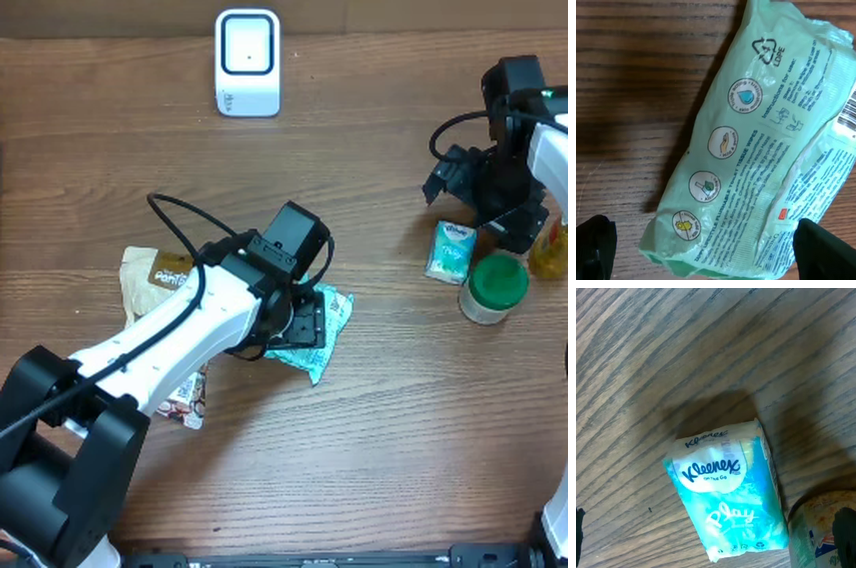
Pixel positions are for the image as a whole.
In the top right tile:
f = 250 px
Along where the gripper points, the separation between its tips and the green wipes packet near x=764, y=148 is 17 mm.
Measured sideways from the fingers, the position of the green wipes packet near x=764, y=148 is 25 mm right.
